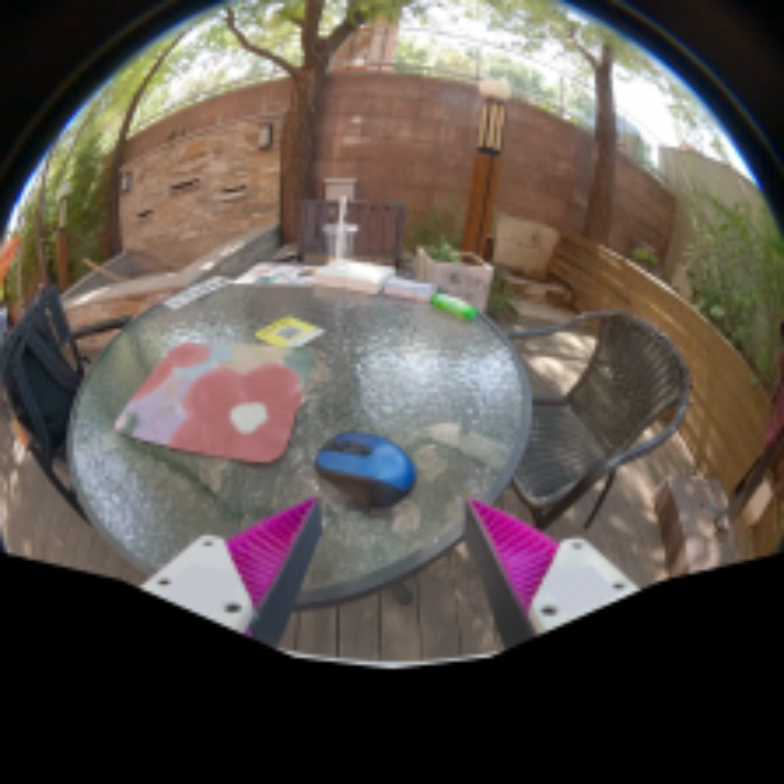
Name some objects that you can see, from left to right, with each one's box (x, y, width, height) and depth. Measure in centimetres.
floral mouse pad: [116, 343, 199, 119], 33.4 cm
yellow card: [256, 318, 66, 28], 47.1 cm
brown wooden bench: [298, 200, 108, 66], 124.8 cm
blue computer mouse: [315, 430, 101, 78], 25.3 cm
white planter box: [413, 248, 81, 64], 178.7 cm
green marker: [430, 294, 46, 24], 57.9 cm
black wicker chair: [508, 312, 182, 216], 71.7 cm

